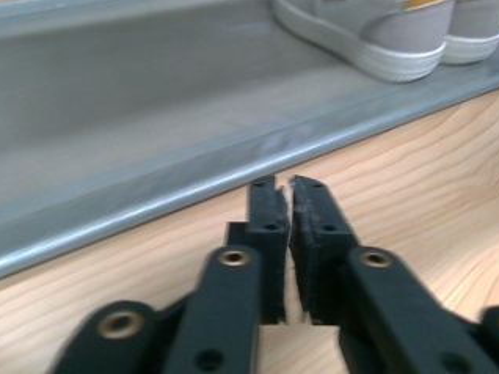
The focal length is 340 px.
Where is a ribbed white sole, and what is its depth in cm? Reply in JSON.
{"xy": [396, 66], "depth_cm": 24.3}
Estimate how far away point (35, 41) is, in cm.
26.2
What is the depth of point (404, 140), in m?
0.216
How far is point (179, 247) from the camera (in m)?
0.164
